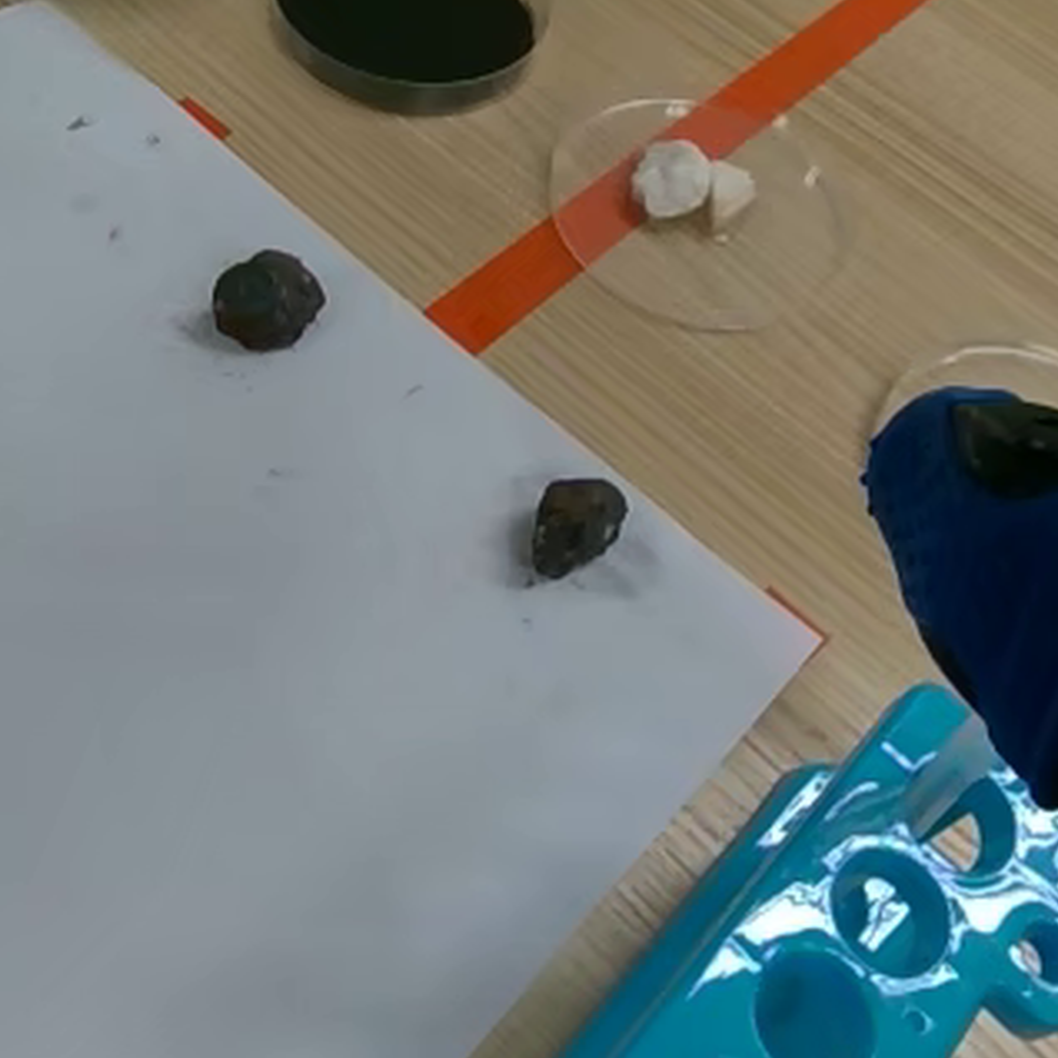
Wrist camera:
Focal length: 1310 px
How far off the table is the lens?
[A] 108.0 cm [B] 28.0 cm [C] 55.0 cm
B
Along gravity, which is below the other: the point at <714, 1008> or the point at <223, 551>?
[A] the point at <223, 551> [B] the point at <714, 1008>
A
